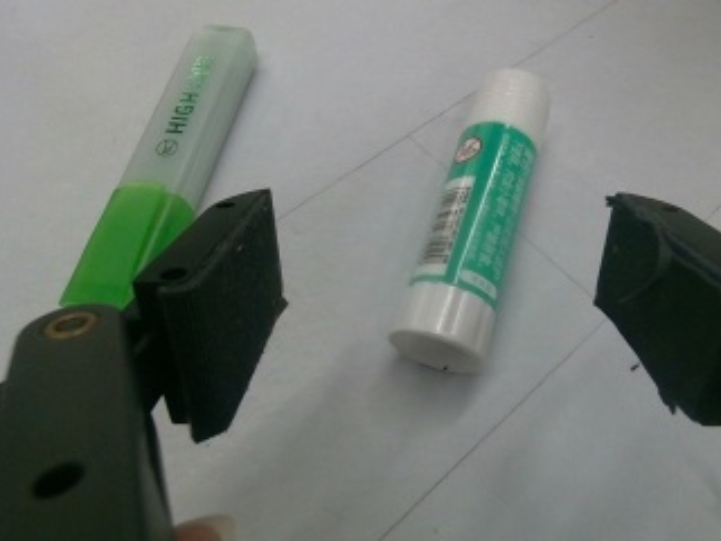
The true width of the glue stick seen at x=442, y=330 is 0.8 in.
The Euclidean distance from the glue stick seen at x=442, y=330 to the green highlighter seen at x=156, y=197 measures 3.8 in.
